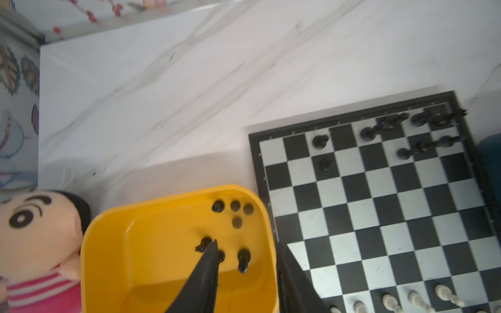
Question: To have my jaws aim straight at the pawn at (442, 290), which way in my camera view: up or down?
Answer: The gripper should go down.

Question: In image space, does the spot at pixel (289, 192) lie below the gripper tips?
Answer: No.

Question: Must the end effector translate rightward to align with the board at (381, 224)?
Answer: yes

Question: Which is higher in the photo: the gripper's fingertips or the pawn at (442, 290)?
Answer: The gripper's fingertips are higher in the photo.

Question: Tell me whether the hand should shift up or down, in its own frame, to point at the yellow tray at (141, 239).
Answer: Move down.

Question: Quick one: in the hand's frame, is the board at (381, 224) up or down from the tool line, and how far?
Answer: It's 10.7 cm down.

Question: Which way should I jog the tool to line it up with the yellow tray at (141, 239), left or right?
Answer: Left for the yellow tray.

